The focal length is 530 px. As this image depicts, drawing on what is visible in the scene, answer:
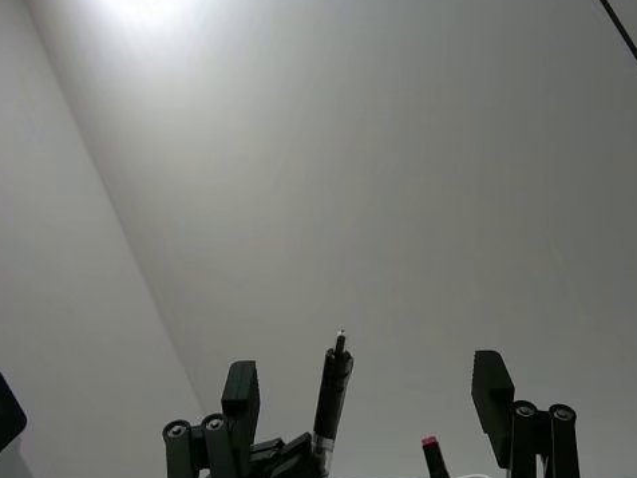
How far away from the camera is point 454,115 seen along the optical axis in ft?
1.720

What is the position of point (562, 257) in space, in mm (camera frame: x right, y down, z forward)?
(230, 18, 483)

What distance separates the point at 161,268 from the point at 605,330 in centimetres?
79.1

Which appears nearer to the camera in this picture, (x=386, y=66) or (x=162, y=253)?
(x=386, y=66)

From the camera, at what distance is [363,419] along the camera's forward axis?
0.735 metres

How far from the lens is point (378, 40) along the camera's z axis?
1.850ft

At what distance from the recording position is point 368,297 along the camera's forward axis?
67.2 cm

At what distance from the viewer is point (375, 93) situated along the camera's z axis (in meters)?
0.584

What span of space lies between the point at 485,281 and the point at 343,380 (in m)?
0.346

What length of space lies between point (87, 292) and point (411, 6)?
771 mm

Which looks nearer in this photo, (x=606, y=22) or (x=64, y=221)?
(x=606, y=22)

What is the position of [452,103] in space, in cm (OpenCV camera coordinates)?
(13.6, -13.7, 52.2)

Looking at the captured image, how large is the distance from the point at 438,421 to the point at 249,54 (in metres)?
0.534

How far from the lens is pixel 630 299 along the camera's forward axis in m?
0.449

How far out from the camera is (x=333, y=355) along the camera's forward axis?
24.1 cm

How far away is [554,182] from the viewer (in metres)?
0.470

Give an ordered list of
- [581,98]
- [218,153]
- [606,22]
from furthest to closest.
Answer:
1. [218,153]
2. [581,98]
3. [606,22]

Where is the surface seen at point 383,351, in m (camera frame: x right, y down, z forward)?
(0.084, 0.143, 0.677)

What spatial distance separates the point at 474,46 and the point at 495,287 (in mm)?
244

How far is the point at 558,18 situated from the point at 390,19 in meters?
0.181

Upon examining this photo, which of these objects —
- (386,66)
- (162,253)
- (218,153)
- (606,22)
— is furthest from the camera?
(162,253)

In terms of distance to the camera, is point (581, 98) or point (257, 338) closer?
point (581, 98)

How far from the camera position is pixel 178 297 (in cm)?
101.0
